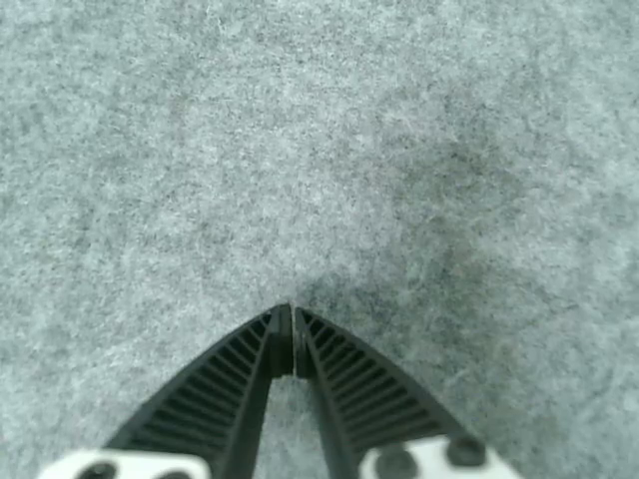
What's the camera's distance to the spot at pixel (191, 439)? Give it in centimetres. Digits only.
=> 8.1
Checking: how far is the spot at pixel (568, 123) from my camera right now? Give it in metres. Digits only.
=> 0.159
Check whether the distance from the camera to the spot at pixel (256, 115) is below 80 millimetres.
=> nope
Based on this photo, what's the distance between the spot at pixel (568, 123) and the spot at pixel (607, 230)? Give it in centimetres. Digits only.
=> 3.9
